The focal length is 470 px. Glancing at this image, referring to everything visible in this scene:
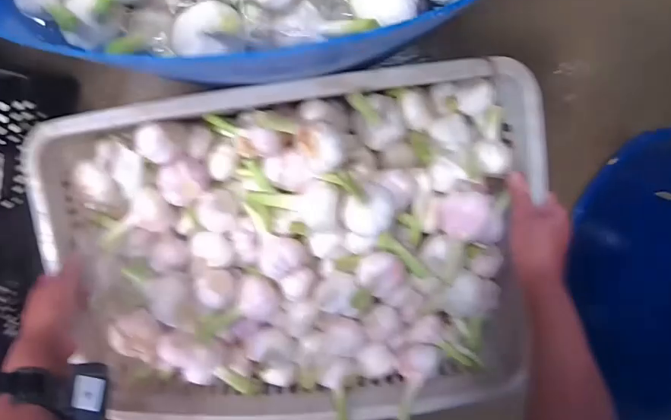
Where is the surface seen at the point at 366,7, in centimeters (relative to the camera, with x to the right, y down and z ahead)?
(3.2, -15.2, 34.0)

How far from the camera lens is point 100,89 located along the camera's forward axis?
0.666m

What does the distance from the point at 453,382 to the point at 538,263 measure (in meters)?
0.189

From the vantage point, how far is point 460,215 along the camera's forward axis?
0.471 meters

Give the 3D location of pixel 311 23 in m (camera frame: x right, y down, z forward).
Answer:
(-0.014, -0.146, 0.353)

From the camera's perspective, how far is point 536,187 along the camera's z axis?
439 mm

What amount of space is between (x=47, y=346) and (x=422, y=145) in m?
0.429

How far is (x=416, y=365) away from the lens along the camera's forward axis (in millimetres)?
511

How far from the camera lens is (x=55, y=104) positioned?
2.154ft

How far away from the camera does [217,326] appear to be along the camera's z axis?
50.3cm

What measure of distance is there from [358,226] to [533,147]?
0.637 ft

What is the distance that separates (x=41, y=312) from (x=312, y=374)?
303mm

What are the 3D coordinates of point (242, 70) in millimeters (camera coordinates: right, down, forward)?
(-69, -107, 343)

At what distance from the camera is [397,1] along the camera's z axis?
0.339m

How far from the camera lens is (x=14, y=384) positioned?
308 mm

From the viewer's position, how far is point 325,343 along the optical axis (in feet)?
1.740
